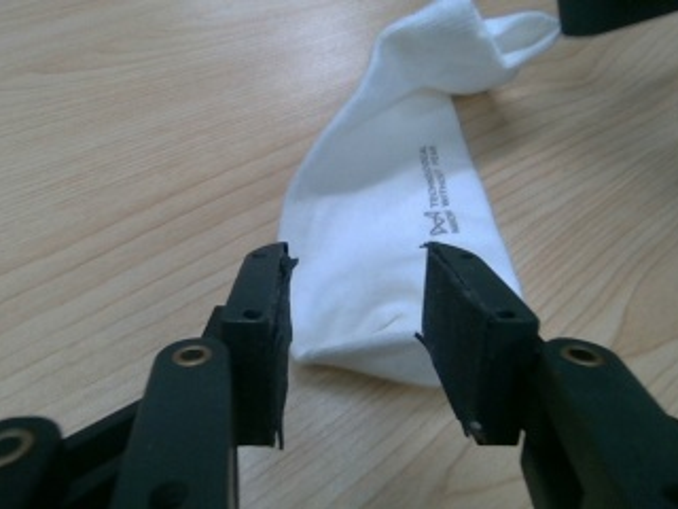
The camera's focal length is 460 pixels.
Of the point at (484, 397) and the point at (475, 234), the one nearer the lens is the point at (484, 397).
The difference in camera distance, the point at (579, 51) minus the point at (560, 289), is 72 millimetres.
The distance separating the point at (475, 234) and the sock at pixel (390, 213) is roughly 30 millimetres.
Measured in 3D, the distance from the point at (545, 359) to the point at (579, 51) is 215 millimetres.
